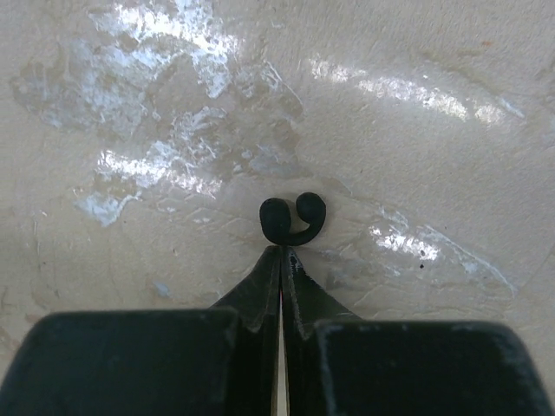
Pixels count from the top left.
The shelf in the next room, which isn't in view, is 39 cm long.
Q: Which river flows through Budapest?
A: The Danube
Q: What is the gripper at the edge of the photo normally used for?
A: It is used for grasping and holding things.
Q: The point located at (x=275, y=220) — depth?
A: 14.2 centimetres.
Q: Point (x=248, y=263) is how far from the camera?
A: 15.5 centimetres.
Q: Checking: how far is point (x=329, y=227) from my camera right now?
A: 14.6 centimetres.
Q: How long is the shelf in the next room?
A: The shelf in the next room is 39 cm long.
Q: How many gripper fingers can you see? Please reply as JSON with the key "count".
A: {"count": 2}
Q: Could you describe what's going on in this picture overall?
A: A dark gripper reaches in from the bottom of the photo towards a small, dark, curved object with a rounded bulge at each end. The object lies on a pale, scuffed surface with whitish marks and bright streaks of reflected light.
